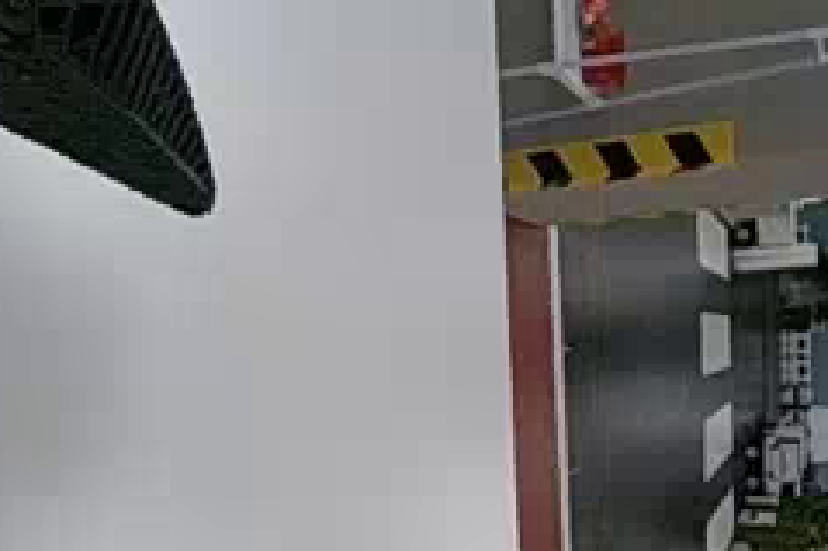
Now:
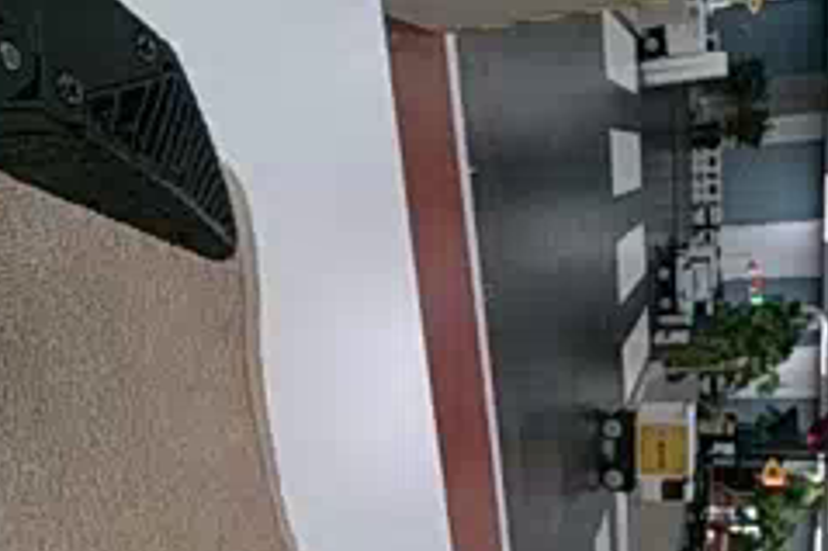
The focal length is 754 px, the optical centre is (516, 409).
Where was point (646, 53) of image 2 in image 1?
[737, 242]
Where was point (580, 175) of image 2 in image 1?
[671, 355]
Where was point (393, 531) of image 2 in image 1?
out of view
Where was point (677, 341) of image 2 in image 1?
[763, 522]
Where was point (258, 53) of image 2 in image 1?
[395, 309]
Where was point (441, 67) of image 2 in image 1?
[543, 257]
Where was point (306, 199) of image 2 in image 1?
[424, 440]
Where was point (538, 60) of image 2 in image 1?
[635, 250]
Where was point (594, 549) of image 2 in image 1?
out of view
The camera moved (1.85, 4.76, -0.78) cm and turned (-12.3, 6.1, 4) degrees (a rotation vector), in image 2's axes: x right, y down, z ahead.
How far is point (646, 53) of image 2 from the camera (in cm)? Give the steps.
In image 1: (737, 242)
Lens distortion: small
Without the rotation = (737, 242) rotated by (12.3, -6.1, -4) degrees = (647, 54)
Shift in x = 647 - 646 = 1 px, too small to triangulate
Depth ~ 821.8 cm
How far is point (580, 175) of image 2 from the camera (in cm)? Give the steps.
In image 1: (671, 355)
Lens distortion: small
Without the rotation = (671, 355) rotated by (12.3, -6.1, -4) degrees = (583, 181)
Shift in y = 181 - 175 = 6 px, too small to triangulate
Depth ~ 511.9 cm
